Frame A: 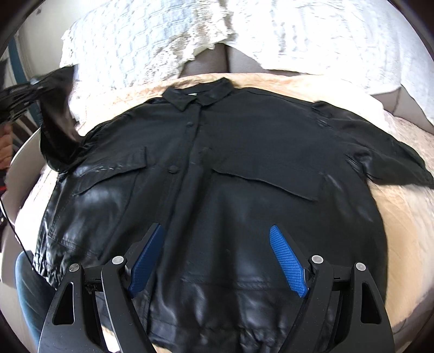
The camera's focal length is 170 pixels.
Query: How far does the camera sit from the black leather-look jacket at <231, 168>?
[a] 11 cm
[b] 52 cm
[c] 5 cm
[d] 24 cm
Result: [d]
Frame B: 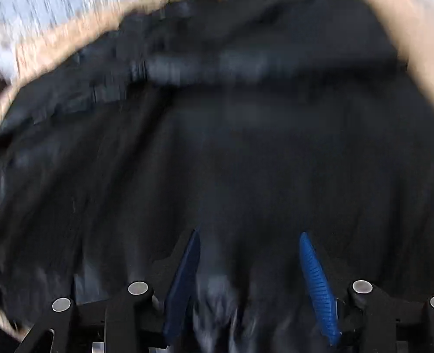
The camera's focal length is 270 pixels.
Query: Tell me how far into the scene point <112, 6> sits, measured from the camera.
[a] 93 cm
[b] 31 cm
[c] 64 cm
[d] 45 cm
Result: [d]
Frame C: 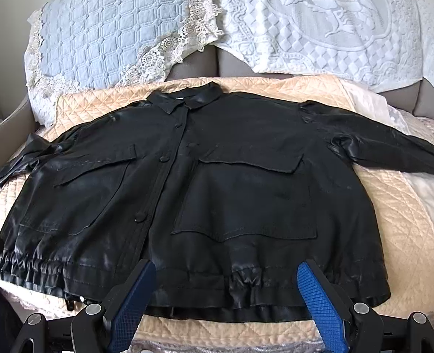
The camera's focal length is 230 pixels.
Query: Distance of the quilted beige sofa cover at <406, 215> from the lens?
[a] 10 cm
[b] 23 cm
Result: [b]
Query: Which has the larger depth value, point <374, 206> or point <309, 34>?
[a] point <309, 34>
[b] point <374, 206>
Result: [a]
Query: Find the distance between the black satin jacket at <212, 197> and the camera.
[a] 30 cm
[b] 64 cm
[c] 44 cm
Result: [a]
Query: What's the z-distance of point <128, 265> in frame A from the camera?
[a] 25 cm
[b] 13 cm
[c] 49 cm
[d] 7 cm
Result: [d]
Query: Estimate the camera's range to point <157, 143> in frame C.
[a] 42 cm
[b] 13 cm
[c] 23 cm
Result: [a]
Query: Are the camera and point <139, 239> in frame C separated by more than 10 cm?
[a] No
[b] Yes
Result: [b]
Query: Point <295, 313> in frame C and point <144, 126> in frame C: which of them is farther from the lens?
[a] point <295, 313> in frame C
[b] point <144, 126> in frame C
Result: [b]
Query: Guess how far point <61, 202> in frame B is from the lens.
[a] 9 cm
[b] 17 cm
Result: [b]
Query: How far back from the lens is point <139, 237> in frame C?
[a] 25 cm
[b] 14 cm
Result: [a]
